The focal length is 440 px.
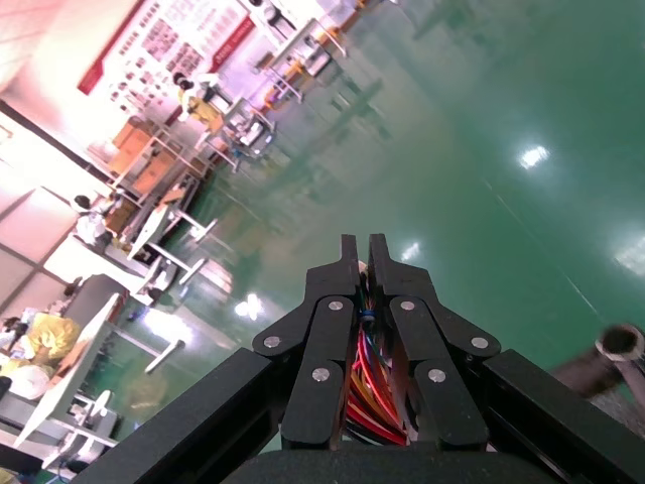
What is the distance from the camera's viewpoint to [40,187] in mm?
5748

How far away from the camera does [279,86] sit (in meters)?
5.507

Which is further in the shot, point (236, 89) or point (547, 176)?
point (236, 89)

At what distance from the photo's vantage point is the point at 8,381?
3050mm

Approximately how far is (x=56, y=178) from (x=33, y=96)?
1026 millimetres

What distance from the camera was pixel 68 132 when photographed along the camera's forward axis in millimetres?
5746

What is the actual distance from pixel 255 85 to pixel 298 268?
341.3cm

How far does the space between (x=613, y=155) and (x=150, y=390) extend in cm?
342.0

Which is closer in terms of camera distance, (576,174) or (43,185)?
(576,174)

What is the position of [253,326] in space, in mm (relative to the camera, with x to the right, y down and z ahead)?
(-462, 569, 2975)

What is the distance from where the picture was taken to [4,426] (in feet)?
9.640

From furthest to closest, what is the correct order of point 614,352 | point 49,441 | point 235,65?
point 235,65 > point 49,441 > point 614,352

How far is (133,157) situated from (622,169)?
5711 mm

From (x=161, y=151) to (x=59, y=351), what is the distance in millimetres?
3144

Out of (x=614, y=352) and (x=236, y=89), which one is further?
(x=236, y=89)

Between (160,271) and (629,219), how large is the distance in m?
4.171

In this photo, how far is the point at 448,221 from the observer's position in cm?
201.3

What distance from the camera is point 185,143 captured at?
5.954 meters

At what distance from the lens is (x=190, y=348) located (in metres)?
3.461

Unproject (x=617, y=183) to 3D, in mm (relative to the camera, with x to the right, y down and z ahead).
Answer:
(1022, -205, 1473)

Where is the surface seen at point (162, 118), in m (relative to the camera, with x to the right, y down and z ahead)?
(-2.112, -1.639, 5.902)

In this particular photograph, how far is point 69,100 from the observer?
220.52 inches

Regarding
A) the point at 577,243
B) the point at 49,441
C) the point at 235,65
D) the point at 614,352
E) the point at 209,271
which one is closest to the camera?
the point at 614,352
